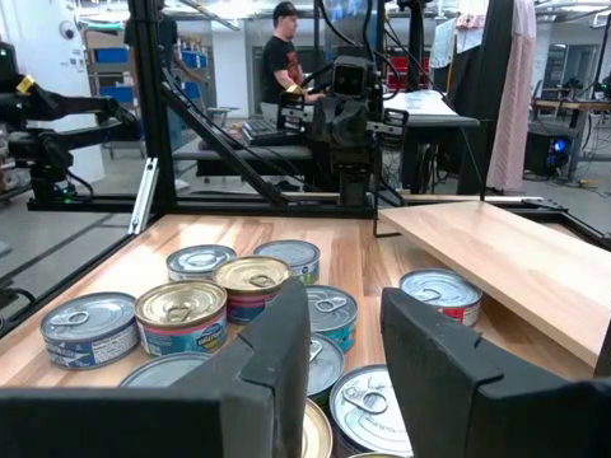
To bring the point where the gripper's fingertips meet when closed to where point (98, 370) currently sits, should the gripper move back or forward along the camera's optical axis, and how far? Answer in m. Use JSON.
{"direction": "forward", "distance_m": 0.251}

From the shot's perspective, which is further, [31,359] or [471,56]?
[471,56]

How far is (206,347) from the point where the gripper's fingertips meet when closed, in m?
0.299

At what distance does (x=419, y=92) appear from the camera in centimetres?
137.1

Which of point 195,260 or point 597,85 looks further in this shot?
point 597,85

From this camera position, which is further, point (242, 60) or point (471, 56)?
point (242, 60)

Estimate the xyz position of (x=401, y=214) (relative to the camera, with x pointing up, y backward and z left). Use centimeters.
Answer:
(2.2, -63.6, -14.8)

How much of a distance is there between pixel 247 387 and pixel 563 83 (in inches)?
212.45

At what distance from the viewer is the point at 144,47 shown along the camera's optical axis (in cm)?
68.8

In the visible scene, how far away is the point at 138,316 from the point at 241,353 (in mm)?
335

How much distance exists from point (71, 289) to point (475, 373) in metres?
0.541

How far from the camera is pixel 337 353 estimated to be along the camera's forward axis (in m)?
0.335

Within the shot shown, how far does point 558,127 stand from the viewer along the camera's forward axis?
14.522 feet

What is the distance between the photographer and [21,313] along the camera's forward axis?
44.7 centimetres

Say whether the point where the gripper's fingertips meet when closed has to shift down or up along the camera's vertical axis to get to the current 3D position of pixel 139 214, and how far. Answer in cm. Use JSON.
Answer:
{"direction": "up", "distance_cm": 4.4}

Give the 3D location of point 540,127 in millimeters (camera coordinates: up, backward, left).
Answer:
(1108, -4500, -2573)

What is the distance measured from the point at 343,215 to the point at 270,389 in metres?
0.702

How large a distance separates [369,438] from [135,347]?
245mm

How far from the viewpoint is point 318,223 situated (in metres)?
0.735

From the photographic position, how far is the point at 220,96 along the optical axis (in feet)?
13.956

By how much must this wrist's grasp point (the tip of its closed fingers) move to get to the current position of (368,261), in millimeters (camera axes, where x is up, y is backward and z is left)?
(-26, -470, -77)

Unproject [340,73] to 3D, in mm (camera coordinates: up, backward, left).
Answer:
(215, -573, -49)

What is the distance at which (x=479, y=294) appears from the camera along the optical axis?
42.4cm

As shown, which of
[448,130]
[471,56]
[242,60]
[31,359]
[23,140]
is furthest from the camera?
[242,60]

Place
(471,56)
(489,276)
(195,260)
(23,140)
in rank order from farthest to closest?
(471,56), (23,140), (195,260), (489,276)

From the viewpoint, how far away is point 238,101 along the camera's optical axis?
423.8 centimetres

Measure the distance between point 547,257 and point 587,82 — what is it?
5.005 m
